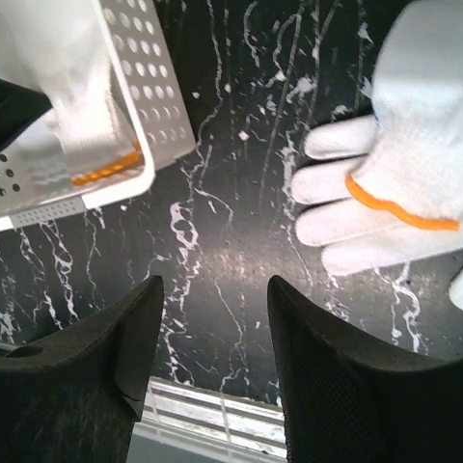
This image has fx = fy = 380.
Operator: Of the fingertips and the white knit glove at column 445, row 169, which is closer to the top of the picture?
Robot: The white knit glove at column 445, row 169.
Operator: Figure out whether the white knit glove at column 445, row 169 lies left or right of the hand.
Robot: Right.
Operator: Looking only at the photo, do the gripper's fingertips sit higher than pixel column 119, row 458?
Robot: Yes.
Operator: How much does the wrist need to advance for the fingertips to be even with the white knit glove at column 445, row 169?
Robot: 0.097 meters.
